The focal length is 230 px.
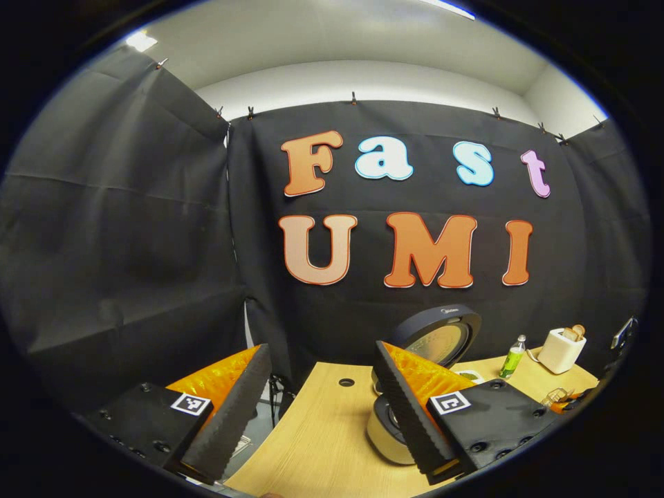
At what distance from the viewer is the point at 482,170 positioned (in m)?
0.747

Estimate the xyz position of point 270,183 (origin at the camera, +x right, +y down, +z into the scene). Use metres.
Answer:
(-0.273, -0.337, 0.933)

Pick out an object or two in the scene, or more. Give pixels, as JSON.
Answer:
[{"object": "rice cooker", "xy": [384, 432]}]

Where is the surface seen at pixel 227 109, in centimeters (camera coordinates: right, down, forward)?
(-60.7, -95.4, 96.4)

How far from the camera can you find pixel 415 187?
2.643 feet

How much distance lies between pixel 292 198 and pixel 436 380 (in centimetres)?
91.2

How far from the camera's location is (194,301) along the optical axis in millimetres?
639

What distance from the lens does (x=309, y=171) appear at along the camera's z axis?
0.892 metres

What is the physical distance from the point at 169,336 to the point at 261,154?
0.947 m

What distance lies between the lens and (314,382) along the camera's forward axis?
2.247ft

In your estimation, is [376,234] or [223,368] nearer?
[223,368]

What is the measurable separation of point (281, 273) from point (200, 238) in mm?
406

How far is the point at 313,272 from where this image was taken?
908 mm

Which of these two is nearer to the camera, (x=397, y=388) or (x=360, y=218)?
(x=397, y=388)

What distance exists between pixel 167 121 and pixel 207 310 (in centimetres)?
82.1

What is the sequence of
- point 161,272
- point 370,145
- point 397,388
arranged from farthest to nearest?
point 370,145
point 161,272
point 397,388

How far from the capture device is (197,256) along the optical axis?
2.300ft

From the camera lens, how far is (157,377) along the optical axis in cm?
37.6
